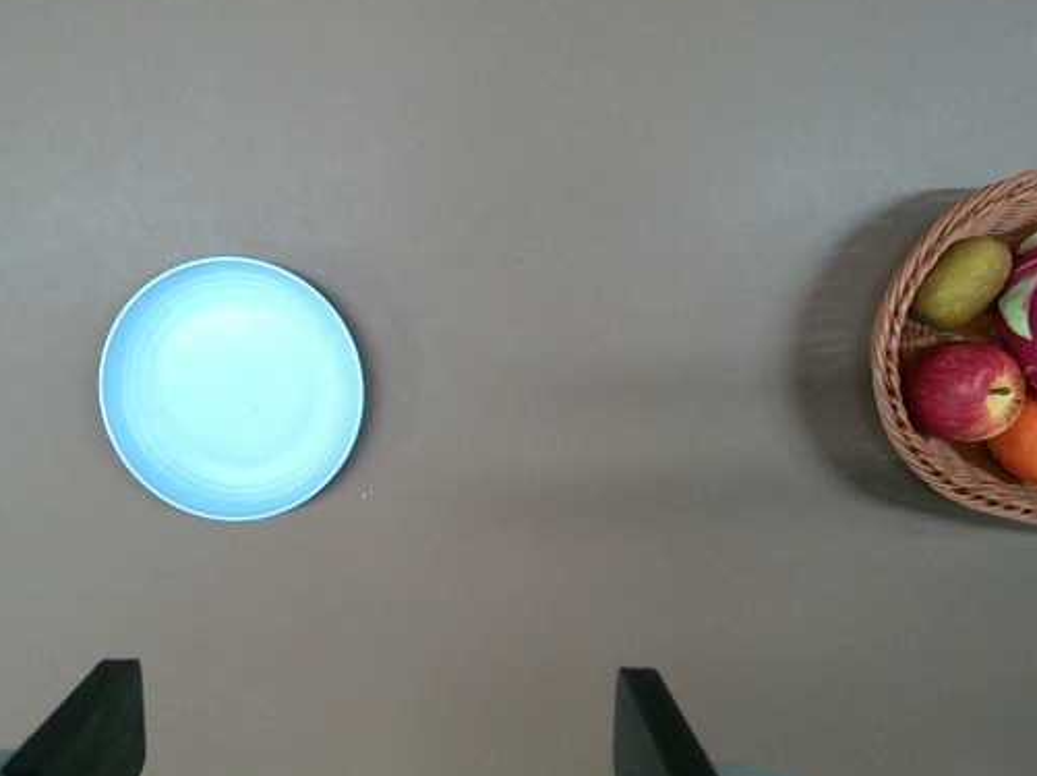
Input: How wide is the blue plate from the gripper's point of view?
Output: 20.2 centimeters.
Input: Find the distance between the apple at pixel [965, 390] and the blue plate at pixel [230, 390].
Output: 52.4 centimeters.
